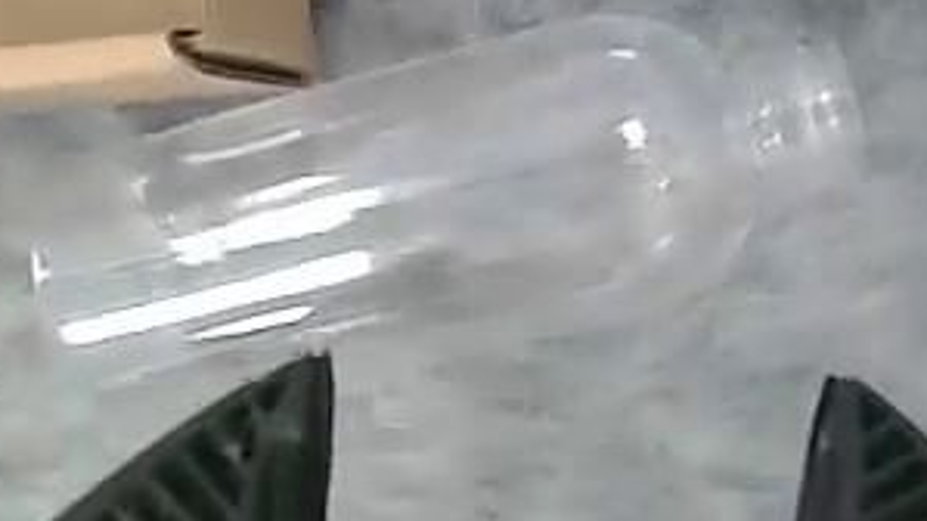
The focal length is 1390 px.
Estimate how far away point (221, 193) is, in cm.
23.0
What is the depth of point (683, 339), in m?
0.215
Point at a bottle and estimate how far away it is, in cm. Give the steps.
Location: (550, 181)
Opposite edges: (36, 288), (855, 116)
Span in the image = √((855 - 36)² + (288 - 116)²) = 837 px
Real span ≈ 13.6 cm
Depth = focal length × real span / span in the image = 1390 × 13.6 / 837 = 22.6 cm
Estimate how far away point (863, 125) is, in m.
0.211
